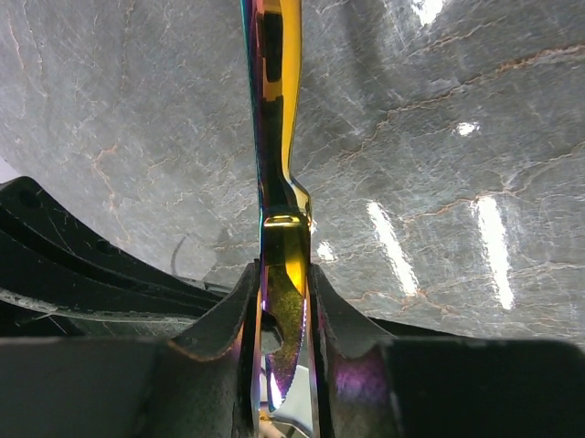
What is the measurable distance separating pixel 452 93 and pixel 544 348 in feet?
0.379

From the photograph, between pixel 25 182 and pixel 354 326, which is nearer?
pixel 354 326

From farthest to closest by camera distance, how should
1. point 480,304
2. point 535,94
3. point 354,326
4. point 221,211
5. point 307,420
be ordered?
point 307,420 → point 221,211 → point 480,304 → point 535,94 → point 354,326

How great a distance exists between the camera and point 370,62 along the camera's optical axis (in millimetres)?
135

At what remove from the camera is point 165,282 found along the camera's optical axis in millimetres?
148

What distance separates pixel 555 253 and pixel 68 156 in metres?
0.418

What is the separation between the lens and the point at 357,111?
0.502 ft

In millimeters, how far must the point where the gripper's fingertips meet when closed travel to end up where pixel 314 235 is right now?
89

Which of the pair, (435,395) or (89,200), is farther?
(89,200)

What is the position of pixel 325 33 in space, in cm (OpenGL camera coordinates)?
(1.3, 7.2, -13.6)

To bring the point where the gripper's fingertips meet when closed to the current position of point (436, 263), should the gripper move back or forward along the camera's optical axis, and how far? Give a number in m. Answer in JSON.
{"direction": "forward", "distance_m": 0.044}

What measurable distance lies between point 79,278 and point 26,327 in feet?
0.076

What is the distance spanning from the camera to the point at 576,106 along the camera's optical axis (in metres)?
0.110

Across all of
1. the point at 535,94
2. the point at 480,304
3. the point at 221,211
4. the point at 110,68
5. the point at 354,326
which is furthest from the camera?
the point at 221,211

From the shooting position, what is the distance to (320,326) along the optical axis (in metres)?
0.084

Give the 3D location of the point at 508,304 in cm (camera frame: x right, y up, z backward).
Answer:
(11.4, -4.4, -18.6)

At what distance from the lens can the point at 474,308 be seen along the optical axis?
0.664ft

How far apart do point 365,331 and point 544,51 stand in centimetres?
9.9

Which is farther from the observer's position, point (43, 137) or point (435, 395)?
point (43, 137)

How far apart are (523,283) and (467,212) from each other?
49 mm

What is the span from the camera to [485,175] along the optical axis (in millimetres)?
142

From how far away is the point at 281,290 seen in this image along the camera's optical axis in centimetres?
14.1

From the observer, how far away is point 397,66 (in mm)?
131

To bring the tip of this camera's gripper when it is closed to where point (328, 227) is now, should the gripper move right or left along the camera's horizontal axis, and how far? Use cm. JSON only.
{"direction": "right", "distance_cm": 2.5}

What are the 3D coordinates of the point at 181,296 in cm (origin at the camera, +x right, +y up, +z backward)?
(-4.4, -3.1, -14.5)

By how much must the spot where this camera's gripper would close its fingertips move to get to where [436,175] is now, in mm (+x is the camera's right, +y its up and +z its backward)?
(65, 40, -6)

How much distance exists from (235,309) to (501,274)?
0.142m
